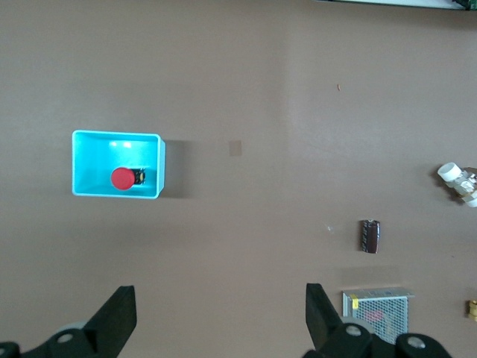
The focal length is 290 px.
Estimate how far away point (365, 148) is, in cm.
56.8
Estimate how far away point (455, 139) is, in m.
0.57
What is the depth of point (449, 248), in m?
0.59
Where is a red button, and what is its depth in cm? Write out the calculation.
Pixel: (123, 178)
Opposite edges: (111, 178), (134, 178)
Span in pixels = 134 − 111 = 23 px
Actual span ≈ 3.7 cm
Depth = focal length × actual span / span in pixels = 290 × 3.7 / 23 = 46.7 cm
